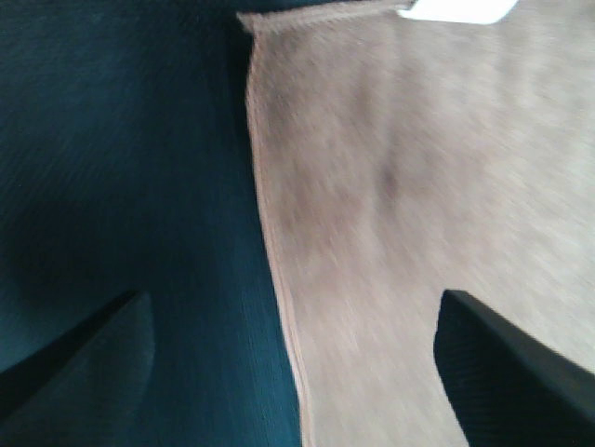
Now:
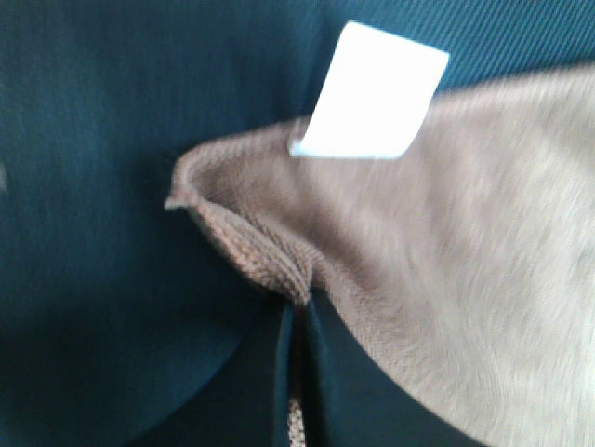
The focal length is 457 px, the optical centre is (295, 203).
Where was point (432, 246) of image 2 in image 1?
[513, 102]
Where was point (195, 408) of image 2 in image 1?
on the gripper
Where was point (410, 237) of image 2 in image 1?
[497, 91]
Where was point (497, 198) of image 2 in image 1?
[575, 65]
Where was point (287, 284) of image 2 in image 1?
moved
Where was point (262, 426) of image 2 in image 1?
on the gripper
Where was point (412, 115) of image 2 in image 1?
out of view
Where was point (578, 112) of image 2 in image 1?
out of view
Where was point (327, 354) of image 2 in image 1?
on the gripper
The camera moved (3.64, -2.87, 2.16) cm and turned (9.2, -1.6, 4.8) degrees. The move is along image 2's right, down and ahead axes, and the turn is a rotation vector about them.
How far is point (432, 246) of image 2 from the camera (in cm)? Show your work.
Same point in image 1: (513, 102)
Lens distortion: small
With the camera's turn undone = (513, 102) rotated by (-9.2, 1.6, -4.8) degrees = (517, 158)
Shift in y = 158 - 246 = -88 px
Pixels from centre = 158 - 203 = -45 px
Depth = (focal length × move down - pixels from centre × move ahead) / shift = (457 × (-2.87) - (-45) × 2.16) / (-88) = (-1311.59 - (-97.2)) / (-88) = -1214.39 / (-88) = 13.8 cm
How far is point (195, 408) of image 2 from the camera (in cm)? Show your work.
Same point in image 1: it moves with the camera, so can't triangulate
Depth by eye ≈ 6.8 cm
